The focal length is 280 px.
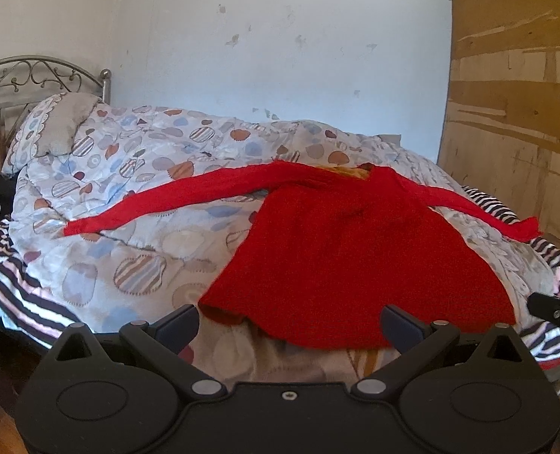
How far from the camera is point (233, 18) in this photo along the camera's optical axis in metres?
1.38

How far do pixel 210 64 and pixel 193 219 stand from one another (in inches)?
58.85

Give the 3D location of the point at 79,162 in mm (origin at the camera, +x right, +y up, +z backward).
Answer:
(-613, 204, -684)

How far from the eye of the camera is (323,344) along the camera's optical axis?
230 mm

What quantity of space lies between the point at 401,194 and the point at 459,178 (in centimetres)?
106.5

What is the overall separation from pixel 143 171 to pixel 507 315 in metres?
0.73

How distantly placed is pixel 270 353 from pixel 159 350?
0.20m

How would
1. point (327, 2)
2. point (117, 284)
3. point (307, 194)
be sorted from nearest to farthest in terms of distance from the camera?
point (117, 284) < point (307, 194) < point (327, 2)

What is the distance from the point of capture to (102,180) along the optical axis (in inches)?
25.25

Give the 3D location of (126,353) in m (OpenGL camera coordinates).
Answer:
(-0.054, -0.044, -0.081)

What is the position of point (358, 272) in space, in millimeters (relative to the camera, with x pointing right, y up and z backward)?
(95, -54, -327)

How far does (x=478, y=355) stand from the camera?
0.202ft

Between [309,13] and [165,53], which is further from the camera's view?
[165,53]

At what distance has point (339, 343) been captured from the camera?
0.756 feet

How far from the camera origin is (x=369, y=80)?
148.3 cm

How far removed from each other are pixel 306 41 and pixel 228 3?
1.869 feet

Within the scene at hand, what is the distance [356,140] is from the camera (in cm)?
94.5

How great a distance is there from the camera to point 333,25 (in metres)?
1.36

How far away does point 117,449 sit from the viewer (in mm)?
33

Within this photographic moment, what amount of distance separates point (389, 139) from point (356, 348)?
138.9cm

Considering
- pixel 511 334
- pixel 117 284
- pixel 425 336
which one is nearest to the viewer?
pixel 511 334

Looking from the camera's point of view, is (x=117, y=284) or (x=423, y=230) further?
(x=423, y=230)

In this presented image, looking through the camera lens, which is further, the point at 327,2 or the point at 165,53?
the point at 165,53
